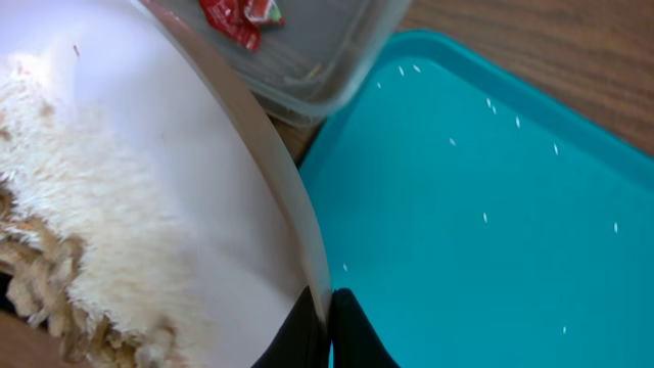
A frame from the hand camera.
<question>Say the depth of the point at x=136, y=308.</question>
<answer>It's about 140 millimeters away.</answer>
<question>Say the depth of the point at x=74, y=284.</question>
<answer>It's about 143 millimeters away.</answer>
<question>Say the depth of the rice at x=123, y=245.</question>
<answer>It's about 136 millimeters away.</answer>
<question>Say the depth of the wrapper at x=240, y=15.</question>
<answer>It's about 229 millimeters away.</answer>
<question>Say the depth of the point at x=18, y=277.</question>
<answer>It's about 144 millimeters away.</answer>
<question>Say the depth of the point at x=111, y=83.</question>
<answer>It's about 121 millimeters away.</answer>
